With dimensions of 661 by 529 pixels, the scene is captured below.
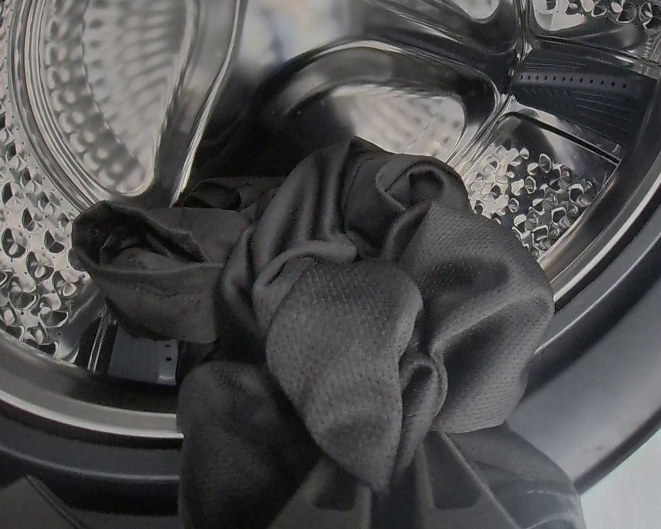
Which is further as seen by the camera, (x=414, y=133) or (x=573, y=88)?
(x=414, y=133)

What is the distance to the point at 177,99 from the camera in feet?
0.567

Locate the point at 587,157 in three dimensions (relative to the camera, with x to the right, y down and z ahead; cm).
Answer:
(23.1, -10.4, 16.0)

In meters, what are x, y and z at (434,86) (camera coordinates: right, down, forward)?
(0.099, -0.186, 0.226)

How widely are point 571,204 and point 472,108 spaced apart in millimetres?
163

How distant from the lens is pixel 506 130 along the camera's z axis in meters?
0.248

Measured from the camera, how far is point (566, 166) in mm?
181

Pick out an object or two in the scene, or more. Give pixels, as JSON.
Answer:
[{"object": "dark garment", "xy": [357, 321]}]

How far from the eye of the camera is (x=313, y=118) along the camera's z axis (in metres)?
0.216

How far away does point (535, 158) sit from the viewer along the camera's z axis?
214 mm

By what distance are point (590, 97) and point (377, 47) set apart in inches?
7.27

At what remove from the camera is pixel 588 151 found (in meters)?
0.159

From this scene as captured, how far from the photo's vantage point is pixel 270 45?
0.161 m

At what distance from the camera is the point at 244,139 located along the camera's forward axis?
0.687 feet

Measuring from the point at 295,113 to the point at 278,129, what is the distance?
0.020 meters

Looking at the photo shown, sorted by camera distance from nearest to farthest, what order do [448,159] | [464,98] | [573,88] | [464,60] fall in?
[573,88], [464,60], [464,98], [448,159]

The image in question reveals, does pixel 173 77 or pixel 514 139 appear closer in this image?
pixel 173 77

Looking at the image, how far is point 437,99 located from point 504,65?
9.8 centimetres
